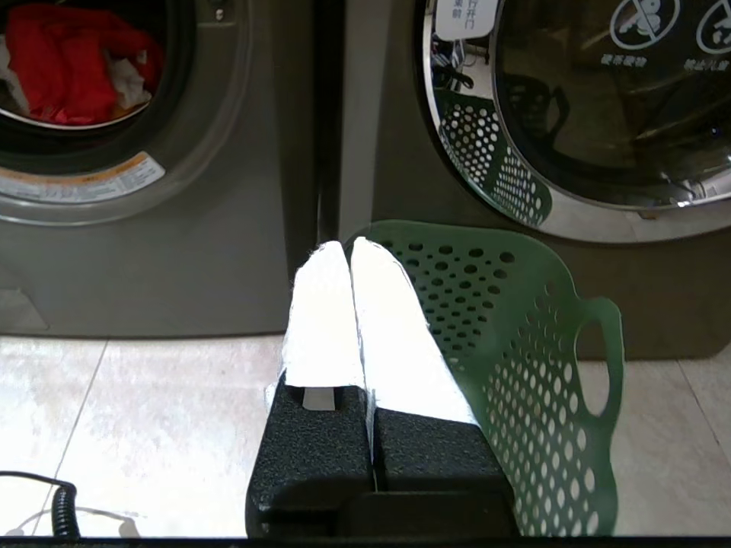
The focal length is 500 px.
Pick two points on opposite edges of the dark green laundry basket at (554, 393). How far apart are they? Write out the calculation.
Actual span ~ 34.0 cm
Edge pixels: (466, 227), (617, 510)
Span in the image = sqrt((617 - 466)**2 + (510 - 227)**2) = 321 px
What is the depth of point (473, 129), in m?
0.53
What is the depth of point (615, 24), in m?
0.45
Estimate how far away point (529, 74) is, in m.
0.48
